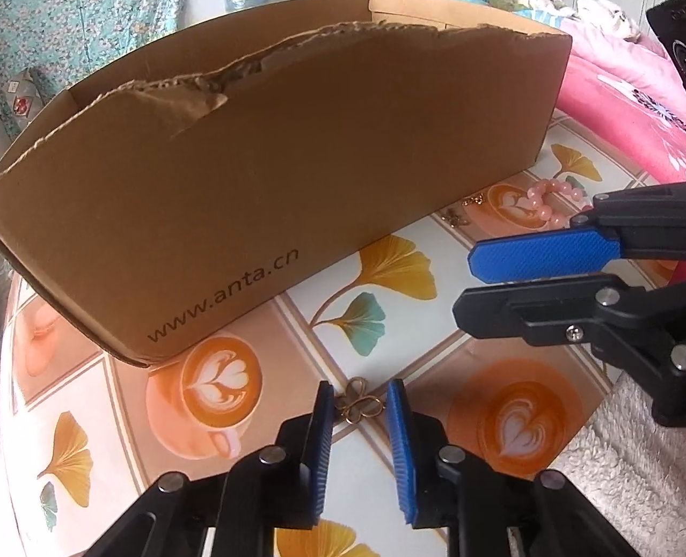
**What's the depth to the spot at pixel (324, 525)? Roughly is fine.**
Estimated at 0.09 m.

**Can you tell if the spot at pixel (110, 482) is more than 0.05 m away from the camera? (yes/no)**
Yes

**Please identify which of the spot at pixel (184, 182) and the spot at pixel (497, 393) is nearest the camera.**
That's the spot at pixel (184, 182).

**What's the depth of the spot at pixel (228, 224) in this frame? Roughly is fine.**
About 0.11 m from the camera.

